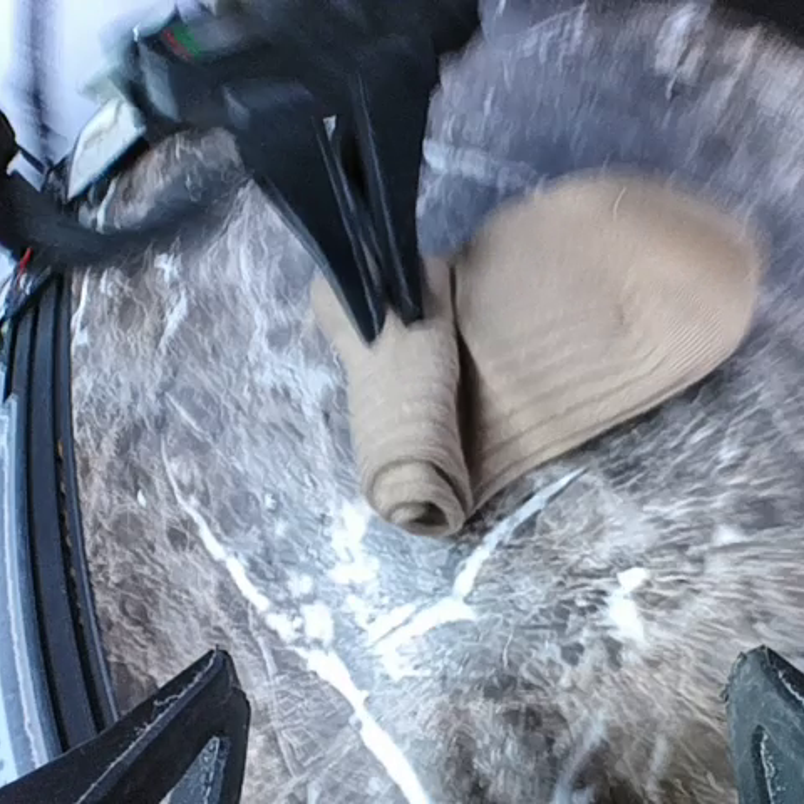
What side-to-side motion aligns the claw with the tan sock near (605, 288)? Right by 3.1 cm.
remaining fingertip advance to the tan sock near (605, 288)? 8.8 cm.
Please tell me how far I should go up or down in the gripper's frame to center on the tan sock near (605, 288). Up by 5.0 cm.
